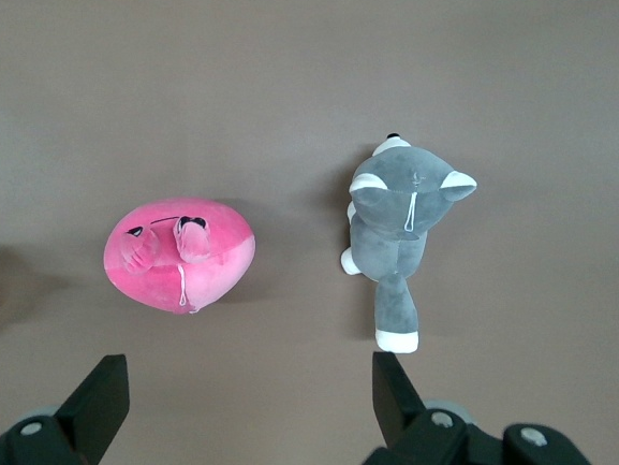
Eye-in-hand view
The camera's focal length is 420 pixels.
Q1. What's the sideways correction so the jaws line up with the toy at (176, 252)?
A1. Left 99 millimetres

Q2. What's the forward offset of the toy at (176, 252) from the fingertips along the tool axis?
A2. 295 millimetres

